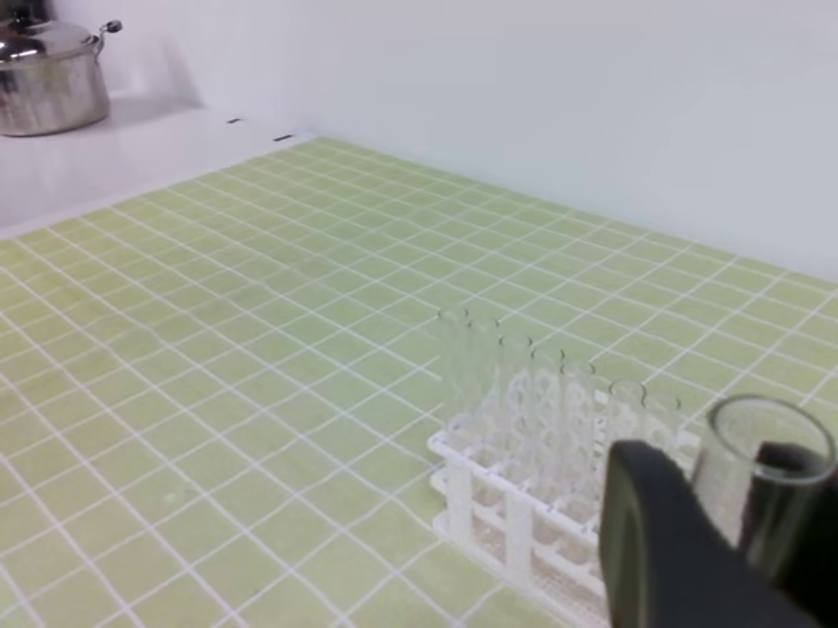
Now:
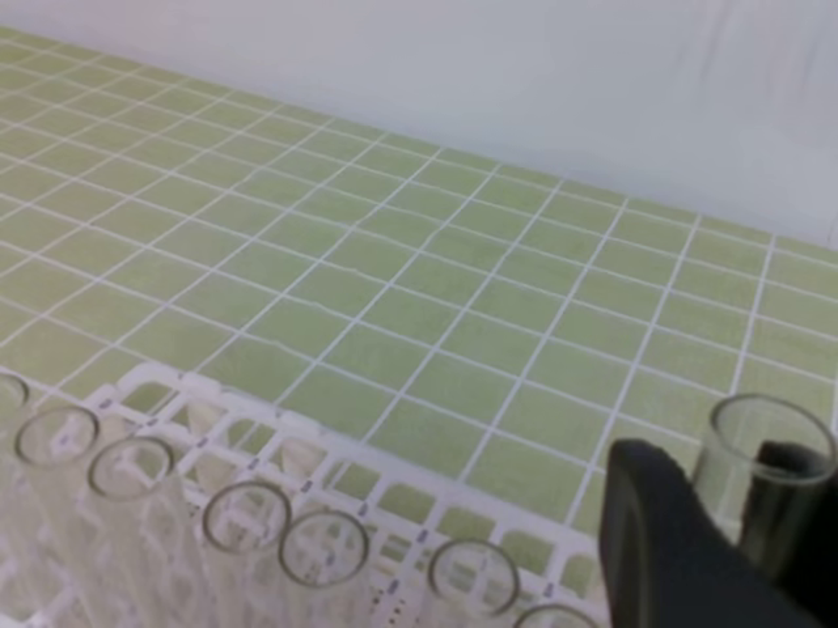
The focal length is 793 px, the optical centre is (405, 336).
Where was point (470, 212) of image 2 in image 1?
[758, 305]
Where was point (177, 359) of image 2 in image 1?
hidden
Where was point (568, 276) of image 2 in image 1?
out of view
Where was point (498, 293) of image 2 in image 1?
[774, 364]
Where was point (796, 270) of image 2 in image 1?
out of view
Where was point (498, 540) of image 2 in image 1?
hidden
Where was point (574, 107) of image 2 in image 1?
out of view
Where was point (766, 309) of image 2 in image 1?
out of view
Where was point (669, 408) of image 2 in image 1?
out of view
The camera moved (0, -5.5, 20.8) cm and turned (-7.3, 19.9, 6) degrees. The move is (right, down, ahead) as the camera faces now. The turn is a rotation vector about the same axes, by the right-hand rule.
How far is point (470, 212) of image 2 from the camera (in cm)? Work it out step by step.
Same point in image 1: (758, 305)
Lens distortion: small
Corrected for the turn = (758, 305) rotated by (7.3, -19.9, -6) degrees = (455, 188)
Disparity in y = 188 − 212 = -24 px
Pixels from centre = 188 − 336 = -148 px
Depth = (focal length × move down − pixels from centre × move ahead) ÷ disparity = (793 × (-5.5) − (-148) × 20.8) ÷ (-24) = (-4361.5 − (-3078.4)) ÷ (-24) = -1283.1 ÷ (-24) = 53.5 cm
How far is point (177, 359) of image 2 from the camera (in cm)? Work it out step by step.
Same point in image 1: hidden, so can't triangulate
Estimated depth ≈ 39.9 cm
